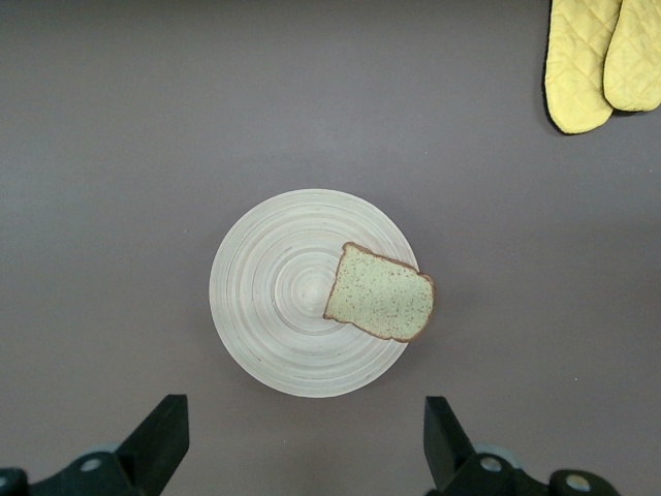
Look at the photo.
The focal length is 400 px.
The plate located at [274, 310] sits 597 millimetres from the camera.
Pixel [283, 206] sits 560 millimetres from the camera.
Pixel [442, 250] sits 593 millimetres from the camera.
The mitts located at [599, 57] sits 560 millimetres from the camera.
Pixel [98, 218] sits 597 millimetres from the camera.
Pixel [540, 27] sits 560 millimetres from the camera.
